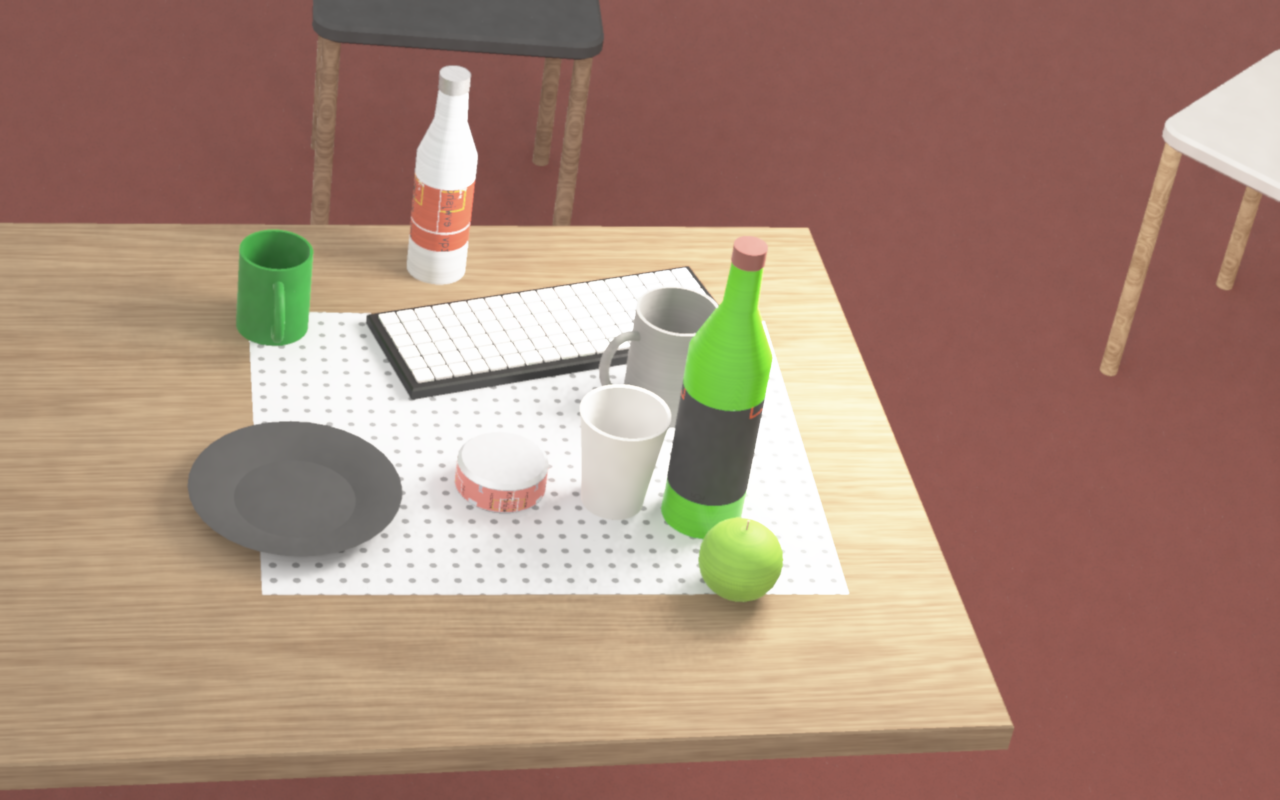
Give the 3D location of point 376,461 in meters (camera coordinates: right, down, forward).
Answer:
(-0.243, 0.057, 2.422)

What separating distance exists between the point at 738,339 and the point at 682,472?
0.506 feet

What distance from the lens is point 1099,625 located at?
12.291ft

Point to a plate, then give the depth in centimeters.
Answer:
(295, 488), 239.4 centimeters

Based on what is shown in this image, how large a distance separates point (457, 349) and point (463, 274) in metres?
0.151

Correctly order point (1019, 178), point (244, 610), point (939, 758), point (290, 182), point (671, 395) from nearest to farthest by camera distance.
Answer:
point (244, 610)
point (671, 395)
point (939, 758)
point (290, 182)
point (1019, 178)

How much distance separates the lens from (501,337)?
260.0 cm

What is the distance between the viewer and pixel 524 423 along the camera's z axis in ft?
8.274

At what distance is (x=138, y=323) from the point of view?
2.570 m

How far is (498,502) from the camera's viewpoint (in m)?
2.397

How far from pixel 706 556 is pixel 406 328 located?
446 millimetres

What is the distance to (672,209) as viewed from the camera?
4475 millimetres

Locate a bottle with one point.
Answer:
(721, 403)

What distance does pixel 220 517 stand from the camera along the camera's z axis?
7.662 feet

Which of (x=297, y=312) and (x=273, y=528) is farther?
(x=297, y=312)

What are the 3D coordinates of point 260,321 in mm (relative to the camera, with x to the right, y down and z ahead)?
(-368, -76, 2551)

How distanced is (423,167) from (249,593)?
0.535 meters

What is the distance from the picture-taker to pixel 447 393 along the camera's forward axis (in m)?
2.540

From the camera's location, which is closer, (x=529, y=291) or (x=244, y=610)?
(x=244, y=610)
